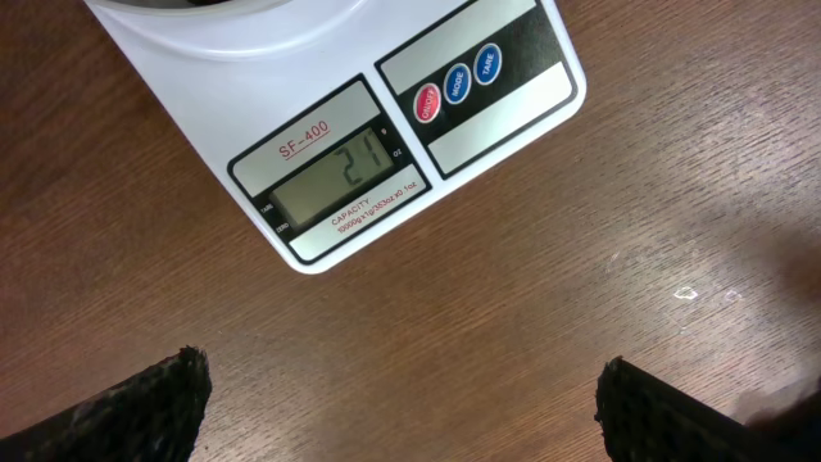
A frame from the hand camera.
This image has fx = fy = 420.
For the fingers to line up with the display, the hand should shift 2.9 centimeters left.
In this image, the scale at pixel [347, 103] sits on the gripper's left.
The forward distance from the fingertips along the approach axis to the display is 9.9 centimeters.
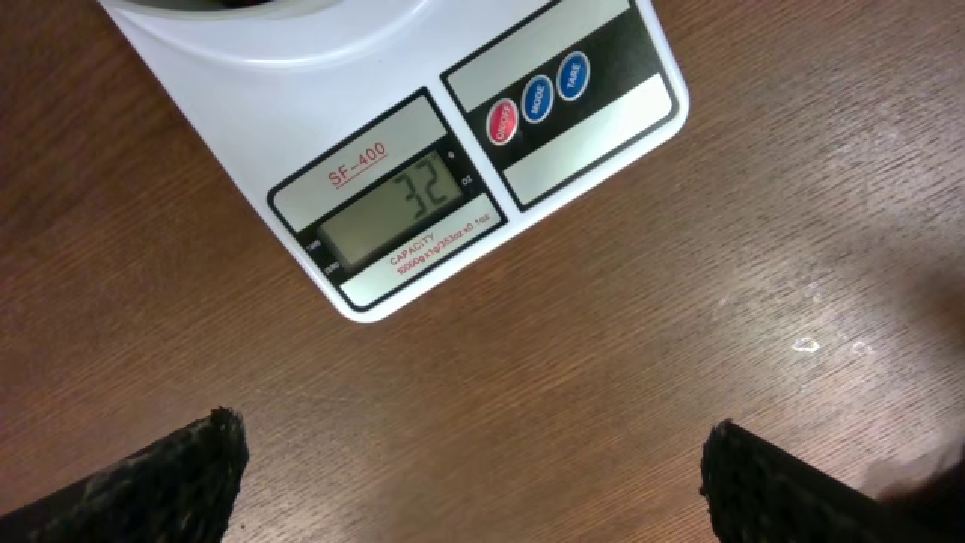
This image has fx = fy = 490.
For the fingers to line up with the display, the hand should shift 2.2 centimeters left.
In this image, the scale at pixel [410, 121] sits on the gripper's left.
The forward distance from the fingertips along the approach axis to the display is 10.0 centimeters.
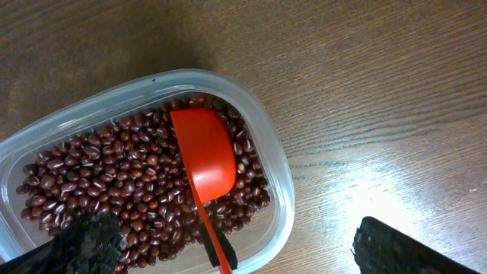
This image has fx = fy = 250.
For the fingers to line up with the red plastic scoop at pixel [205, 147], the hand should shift 2.0 centimeters left.
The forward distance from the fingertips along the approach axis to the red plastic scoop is 5.4 centimeters.
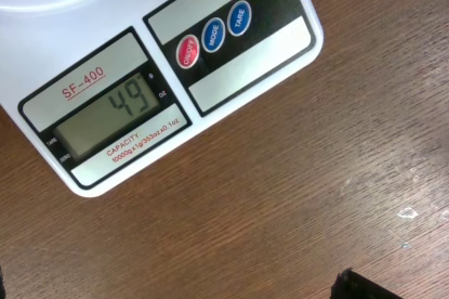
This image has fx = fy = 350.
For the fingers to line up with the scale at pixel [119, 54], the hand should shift 2.5 centimeters left.
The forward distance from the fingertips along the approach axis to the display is 9.9 centimeters.
